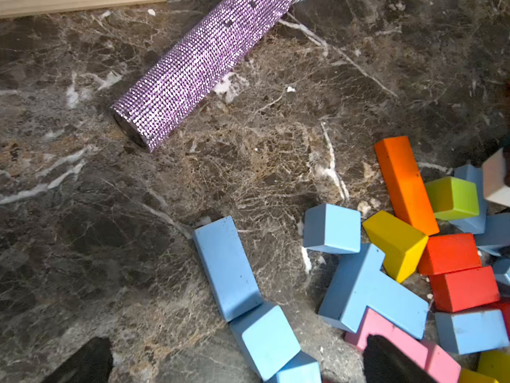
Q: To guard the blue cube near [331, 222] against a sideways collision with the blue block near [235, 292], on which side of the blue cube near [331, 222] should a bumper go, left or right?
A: Left.
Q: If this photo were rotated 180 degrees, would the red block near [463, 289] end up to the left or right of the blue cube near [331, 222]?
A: Left.
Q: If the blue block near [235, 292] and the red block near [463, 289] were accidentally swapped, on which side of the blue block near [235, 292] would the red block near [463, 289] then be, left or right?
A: Left.
